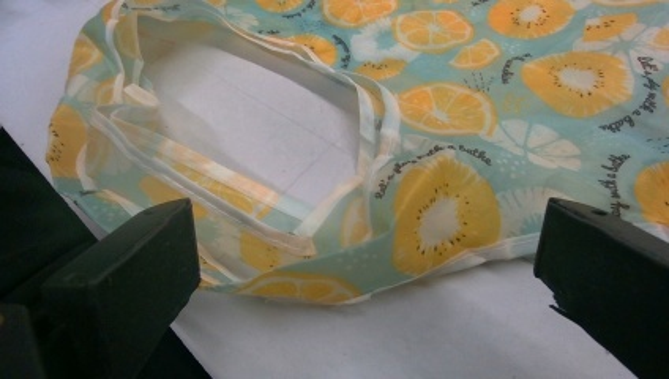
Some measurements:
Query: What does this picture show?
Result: It shows a fruit-patterned fabric item, likely a bag, spread on a white surface between two dark gripper fingers.
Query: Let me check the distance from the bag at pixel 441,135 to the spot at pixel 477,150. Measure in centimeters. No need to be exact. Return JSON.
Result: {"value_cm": 3}
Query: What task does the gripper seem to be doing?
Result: Probably handling or folding a fabric bag
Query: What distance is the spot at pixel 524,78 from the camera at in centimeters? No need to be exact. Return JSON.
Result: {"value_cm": 18}
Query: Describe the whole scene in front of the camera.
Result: A light teal fabric item, which looks like a tote bag, lies on a white surface, printed with yellow and orange fruit slices and dark script lettering. Its left end has an opening edged with pale trim, through which the white surface shows. Two dark gripper fingers reach in from the left and right sides of the view.
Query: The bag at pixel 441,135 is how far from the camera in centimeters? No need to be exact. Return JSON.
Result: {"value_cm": 16}
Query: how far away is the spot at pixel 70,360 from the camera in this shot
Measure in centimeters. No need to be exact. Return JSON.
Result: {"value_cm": 6}
